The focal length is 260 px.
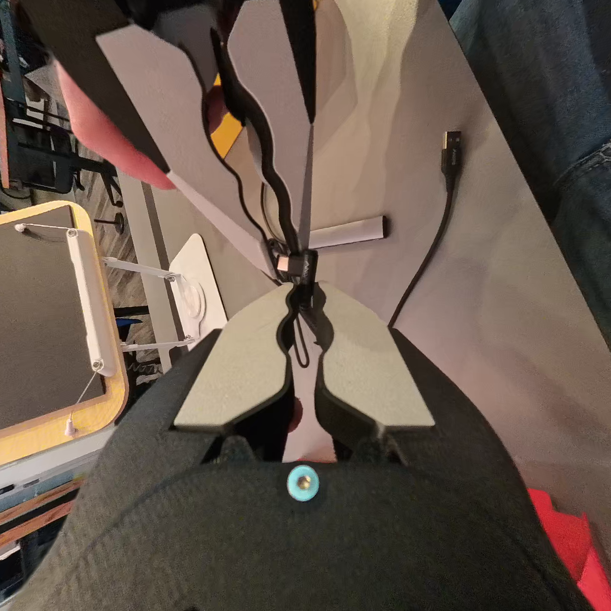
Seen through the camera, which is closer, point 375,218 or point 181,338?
point 375,218

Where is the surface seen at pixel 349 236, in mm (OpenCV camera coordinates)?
(47, -73, 272)

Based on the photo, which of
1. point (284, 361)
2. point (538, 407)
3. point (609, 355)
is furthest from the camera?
point (538, 407)

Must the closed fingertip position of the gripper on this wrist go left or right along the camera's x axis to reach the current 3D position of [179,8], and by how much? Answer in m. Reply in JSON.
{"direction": "left", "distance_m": 0.047}

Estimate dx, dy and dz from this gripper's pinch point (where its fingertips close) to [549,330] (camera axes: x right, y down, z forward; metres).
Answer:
(0.172, 0.028, 0.038)

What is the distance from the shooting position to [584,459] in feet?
0.577

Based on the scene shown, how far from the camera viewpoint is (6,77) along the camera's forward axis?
5.332 ft

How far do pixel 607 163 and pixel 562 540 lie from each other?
0.792ft

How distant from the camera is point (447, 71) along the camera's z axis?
20.4 cm

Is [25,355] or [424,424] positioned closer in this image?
[424,424]

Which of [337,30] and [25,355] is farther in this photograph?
[25,355]

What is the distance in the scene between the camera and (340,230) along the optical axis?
27.8 centimetres

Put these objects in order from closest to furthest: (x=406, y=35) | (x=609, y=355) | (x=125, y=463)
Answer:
(x=125, y=463)
(x=609, y=355)
(x=406, y=35)

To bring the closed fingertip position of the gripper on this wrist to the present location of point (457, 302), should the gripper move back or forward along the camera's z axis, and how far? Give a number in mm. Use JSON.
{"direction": "forward", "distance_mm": 74}

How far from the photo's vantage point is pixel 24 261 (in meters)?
0.361

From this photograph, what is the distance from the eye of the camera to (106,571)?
1.55 inches

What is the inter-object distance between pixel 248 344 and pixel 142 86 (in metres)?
0.096

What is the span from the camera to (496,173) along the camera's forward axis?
0.191 meters

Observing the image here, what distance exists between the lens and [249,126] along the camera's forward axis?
131 millimetres

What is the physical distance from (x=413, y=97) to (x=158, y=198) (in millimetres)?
562

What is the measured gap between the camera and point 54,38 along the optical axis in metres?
0.079

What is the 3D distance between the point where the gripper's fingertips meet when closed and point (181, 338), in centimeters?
51.7

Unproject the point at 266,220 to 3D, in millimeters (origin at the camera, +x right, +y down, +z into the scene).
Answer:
(-54, -116, 351)

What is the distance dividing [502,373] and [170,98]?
26.3cm

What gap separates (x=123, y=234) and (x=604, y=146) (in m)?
3.609

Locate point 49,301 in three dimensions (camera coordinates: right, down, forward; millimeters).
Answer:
(-348, -5, 349)

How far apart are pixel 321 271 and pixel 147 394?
0.251 metres
